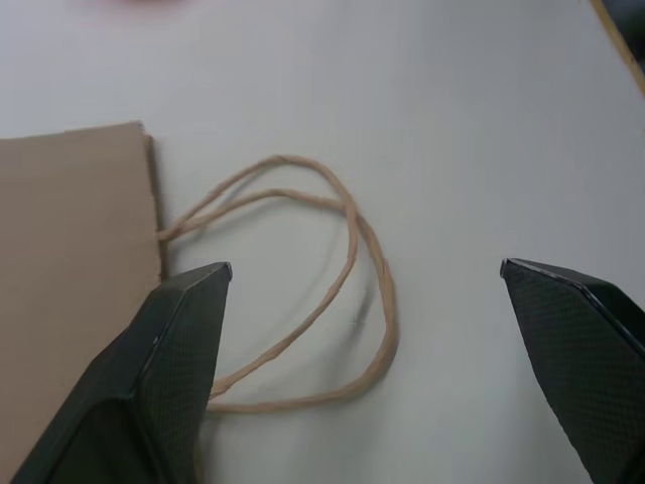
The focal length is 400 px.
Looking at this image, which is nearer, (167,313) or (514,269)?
(167,313)

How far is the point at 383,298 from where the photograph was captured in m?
0.152

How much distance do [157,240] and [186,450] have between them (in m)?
0.114

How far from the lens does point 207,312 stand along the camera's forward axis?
3.25 inches

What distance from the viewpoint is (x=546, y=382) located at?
8.4 cm

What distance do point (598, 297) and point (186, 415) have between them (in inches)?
2.93

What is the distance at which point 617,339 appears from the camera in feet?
0.205

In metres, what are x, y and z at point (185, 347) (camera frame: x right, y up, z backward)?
(-0.023, -0.018, -0.070)

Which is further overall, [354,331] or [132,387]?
[354,331]

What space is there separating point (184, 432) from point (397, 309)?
98 mm

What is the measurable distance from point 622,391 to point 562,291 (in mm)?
20

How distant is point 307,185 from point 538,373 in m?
0.125

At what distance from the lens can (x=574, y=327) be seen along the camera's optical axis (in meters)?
0.073

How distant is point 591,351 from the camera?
0.069 meters

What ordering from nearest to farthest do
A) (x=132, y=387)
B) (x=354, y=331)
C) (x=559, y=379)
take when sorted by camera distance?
(x=132, y=387), (x=559, y=379), (x=354, y=331)

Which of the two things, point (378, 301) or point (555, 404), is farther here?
point (378, 301)

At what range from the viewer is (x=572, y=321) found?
74mm

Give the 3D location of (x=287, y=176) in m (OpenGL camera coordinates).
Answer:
(-0.015, 0.031, -0.188)

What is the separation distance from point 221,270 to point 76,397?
44mm

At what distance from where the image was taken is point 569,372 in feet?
0.247

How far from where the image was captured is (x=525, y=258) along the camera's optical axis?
0.148m

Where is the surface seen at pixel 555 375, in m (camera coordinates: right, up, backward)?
(0.048, -0.027, -0.080)

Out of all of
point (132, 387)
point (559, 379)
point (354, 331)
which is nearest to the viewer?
point (132, 387)
